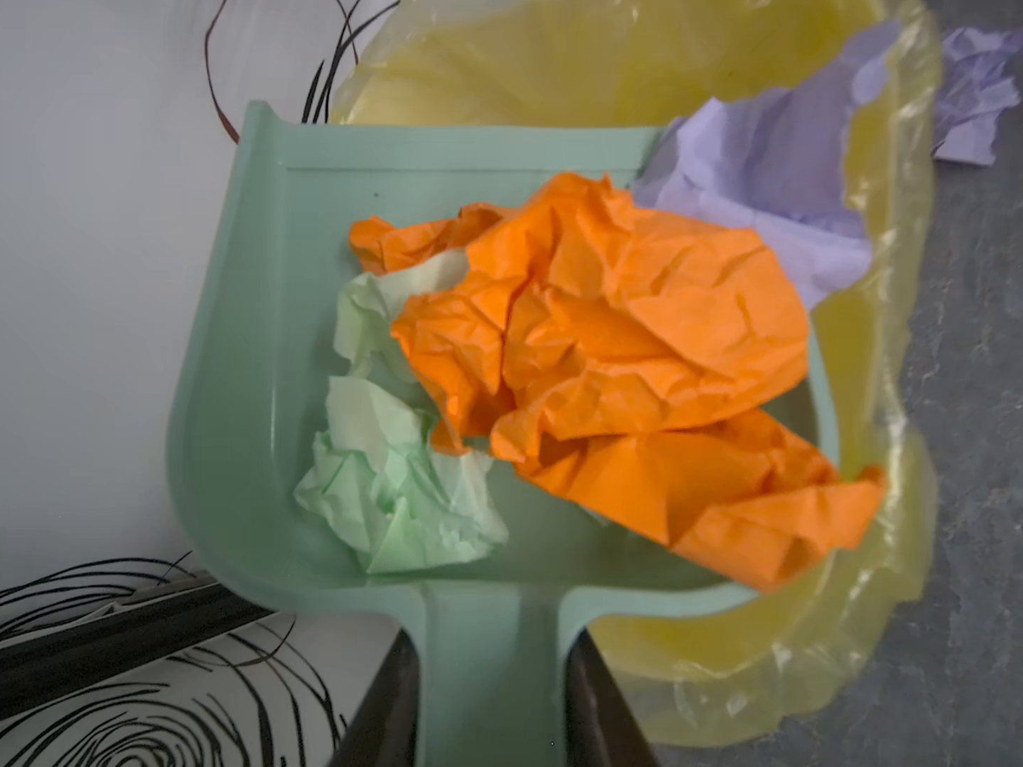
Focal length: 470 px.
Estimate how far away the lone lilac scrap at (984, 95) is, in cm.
28.7
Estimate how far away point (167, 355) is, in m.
0.34
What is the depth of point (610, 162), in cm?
14.7
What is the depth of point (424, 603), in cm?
8.2
